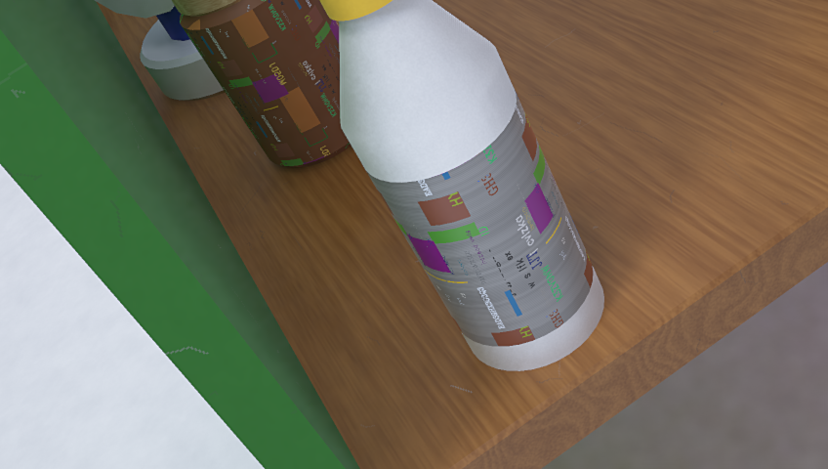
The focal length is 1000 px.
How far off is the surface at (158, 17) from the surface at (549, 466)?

0.662 m

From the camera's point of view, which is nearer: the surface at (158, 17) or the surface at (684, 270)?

the surface at (684, 270)

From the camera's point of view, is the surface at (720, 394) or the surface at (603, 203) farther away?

the surface at (720, 394)

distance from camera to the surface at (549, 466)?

1.105 m

